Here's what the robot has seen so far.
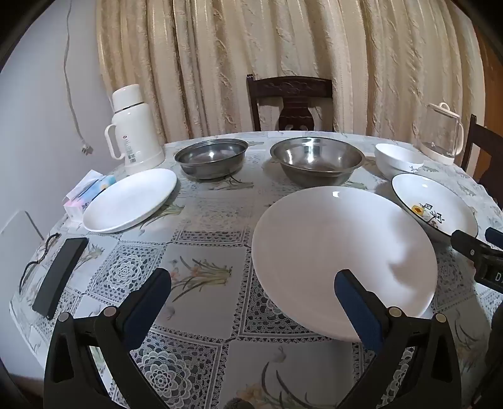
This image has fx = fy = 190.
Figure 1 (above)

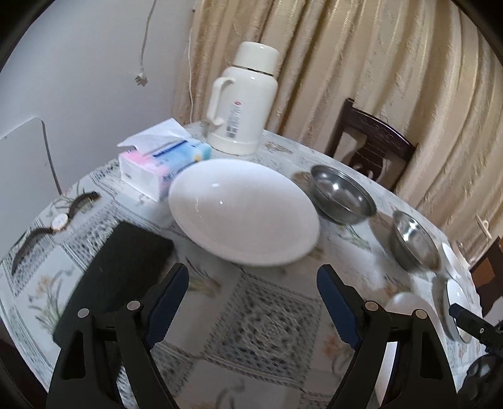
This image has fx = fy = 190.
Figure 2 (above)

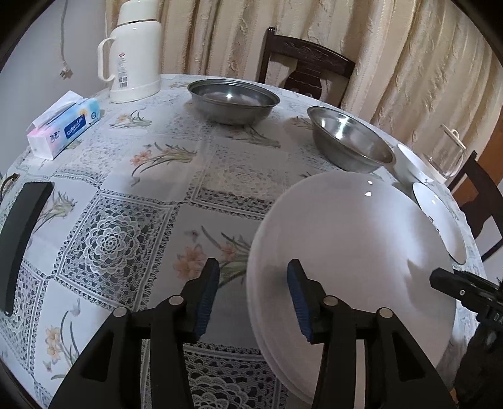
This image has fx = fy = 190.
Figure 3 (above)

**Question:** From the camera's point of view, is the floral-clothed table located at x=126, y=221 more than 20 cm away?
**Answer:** No.

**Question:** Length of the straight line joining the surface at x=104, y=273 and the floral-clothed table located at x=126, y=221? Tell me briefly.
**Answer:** Straight line: 5.0 cm.

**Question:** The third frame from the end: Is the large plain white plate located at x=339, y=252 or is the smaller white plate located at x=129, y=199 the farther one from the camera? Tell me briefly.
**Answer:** The smaller white plate, it's more distant.

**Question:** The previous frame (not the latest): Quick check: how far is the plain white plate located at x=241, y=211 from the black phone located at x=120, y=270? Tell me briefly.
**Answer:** Around 17.7 cm, point to point.

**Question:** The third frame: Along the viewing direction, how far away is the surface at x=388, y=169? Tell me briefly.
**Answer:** Approximately 32.2 cm.

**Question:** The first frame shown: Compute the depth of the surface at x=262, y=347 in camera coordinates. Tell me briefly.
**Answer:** Estimated at 12.6 cm.

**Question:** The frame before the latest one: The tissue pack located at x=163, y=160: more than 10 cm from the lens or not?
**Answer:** Yes.

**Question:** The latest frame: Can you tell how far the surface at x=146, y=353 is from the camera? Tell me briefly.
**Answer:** Roughly 8.5 cm.

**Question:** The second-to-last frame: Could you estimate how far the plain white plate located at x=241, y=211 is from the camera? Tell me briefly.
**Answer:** 27.2 cm, roughly.

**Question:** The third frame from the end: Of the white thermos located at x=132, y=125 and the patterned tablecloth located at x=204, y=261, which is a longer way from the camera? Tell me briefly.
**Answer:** It would be the white thermos.

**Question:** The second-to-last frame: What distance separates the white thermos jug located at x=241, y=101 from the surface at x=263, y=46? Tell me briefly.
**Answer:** ~12.7 cm

